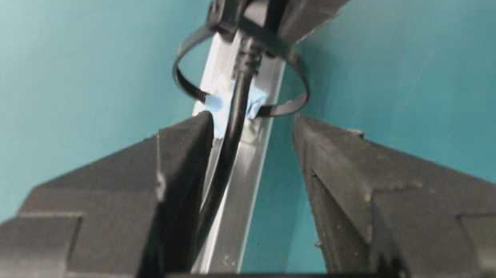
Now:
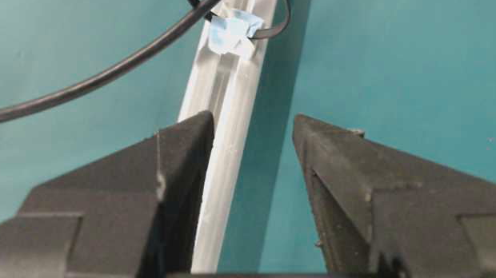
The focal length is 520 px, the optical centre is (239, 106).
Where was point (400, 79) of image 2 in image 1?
[429, 153]
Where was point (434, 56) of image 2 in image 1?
[467, 123]
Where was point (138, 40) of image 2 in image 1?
[119, 110]
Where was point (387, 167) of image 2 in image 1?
on the gripper
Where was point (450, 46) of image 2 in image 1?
[487, 111]
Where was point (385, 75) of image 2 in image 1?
[411, 148]
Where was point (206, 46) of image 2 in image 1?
hidden
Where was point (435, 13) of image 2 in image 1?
[468, 70]
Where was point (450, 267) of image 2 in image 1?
on the gripper
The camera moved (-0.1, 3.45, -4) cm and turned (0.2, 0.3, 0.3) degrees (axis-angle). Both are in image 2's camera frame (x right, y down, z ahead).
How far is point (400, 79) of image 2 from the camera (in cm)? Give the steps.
Same point in image 1: (429, 153)
Lens distortion: small
Without the rotation = (429, 153) rotated by (-0.2, -0.3, -0.3) degrees = (426, 154)
Disparity in y = 154 − 79 = 75 px
Pixels from centre = 154 − 106 = 48 px
Depth = (focal length × move down − pixels from centre × move ahead) / disparity = (520 × 3.45 − 48 × (-4)) / 75 = (1794 − (-192)) / 75 = 1986 / 75 = 26.5 cm
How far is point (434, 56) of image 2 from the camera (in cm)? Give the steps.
Same point in image 1: (467, 123)
Lens distortion: small
Without the rotation = (467, 123) rotated by (-0.2, -0.3, -0.3) degrees = (464, 124)
Disparity in y = 124 − 56 = 68 px
Pixels from centre = 124 − 106 = 18 px
Depth = (focal length × move down − pixels from centre × move ahead) / disparity = (520 × 3.45 − 18 × (-4)) / 68 = (1794 − (-72)) / 68 = 1866 / 68 = 27.4 cm
